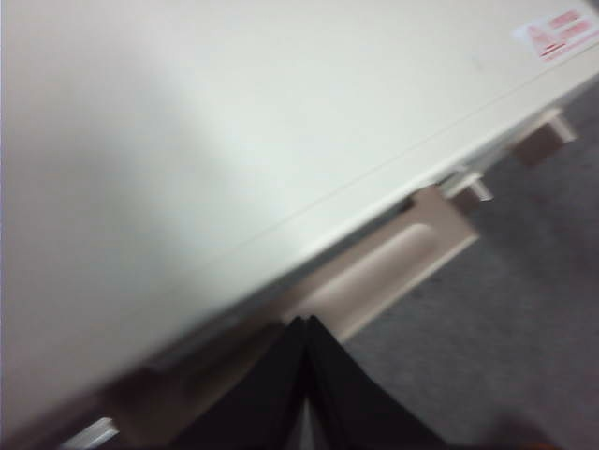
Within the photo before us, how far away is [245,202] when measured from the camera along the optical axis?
4.60 inches

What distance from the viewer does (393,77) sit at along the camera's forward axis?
141 mm

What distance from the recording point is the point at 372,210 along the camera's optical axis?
12.6 centimetres

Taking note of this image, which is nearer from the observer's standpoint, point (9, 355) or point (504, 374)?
point (9, 355)

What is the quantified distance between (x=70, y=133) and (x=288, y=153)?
5.8 cm

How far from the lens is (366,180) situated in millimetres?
127

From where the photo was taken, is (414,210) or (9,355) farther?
(414,210)

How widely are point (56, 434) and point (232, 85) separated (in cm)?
11.4

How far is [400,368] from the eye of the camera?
333 millimetres

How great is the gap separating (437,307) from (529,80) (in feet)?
0.80

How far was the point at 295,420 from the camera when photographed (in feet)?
0.32

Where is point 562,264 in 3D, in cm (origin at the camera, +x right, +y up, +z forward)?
(24.7, -3.8, 41.3)

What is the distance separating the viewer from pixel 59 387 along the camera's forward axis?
0.311ft

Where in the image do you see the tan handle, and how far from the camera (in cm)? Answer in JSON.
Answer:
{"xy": [393, 267], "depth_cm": 14.5}

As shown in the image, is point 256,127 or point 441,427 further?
point 441,427

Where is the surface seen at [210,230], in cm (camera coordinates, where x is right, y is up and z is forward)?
(-2.6, -0.1, 11.2)

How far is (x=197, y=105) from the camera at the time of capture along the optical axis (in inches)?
4.82

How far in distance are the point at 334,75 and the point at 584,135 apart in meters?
0.48
